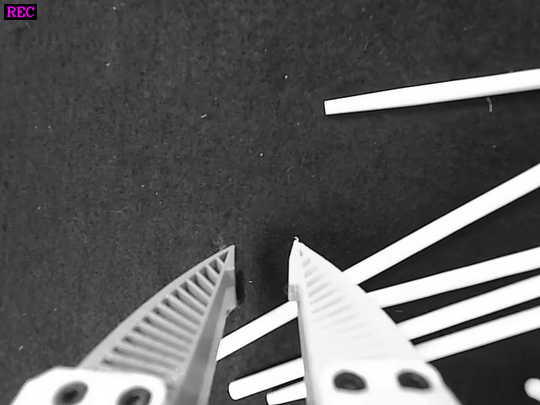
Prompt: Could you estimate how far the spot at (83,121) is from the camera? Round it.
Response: 6 in

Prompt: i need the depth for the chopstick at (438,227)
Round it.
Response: 5 in

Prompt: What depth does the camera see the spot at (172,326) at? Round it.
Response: 4 in

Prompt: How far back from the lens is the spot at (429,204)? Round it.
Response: 5 in

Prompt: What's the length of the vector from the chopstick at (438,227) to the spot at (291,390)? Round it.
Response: 3 in

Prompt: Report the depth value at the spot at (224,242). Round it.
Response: 5 in

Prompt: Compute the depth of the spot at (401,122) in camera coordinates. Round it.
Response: 5 in

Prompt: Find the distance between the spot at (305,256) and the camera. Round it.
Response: 5 in

